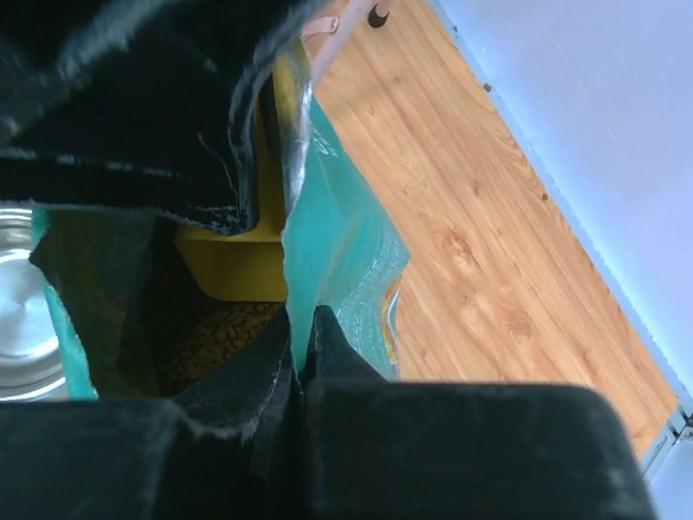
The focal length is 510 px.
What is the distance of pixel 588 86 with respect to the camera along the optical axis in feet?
1.79

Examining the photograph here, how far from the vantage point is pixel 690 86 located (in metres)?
0.48

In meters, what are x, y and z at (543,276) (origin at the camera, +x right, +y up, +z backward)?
(0.232, -0.019, -0.614)

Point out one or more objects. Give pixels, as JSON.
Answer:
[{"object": "brown kibble", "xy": [208, 336]}]

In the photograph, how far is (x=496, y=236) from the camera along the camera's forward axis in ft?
1.94

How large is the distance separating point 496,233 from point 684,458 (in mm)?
433

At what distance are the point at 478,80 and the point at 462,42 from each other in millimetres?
50

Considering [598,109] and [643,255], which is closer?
[598,109]

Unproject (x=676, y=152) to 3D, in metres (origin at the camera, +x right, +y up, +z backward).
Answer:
(0.333, 0.109, -0.523)

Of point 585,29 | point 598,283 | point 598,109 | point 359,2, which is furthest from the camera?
point 598,283

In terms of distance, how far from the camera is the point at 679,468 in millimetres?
706

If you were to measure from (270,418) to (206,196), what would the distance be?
0.08 meters

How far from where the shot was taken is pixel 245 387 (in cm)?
8.6

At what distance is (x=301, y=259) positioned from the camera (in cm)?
11.3

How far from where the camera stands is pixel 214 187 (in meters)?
0.11

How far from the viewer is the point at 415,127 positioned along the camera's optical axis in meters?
0.56

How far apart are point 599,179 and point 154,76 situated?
0.63 m

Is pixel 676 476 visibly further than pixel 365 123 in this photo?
Yes
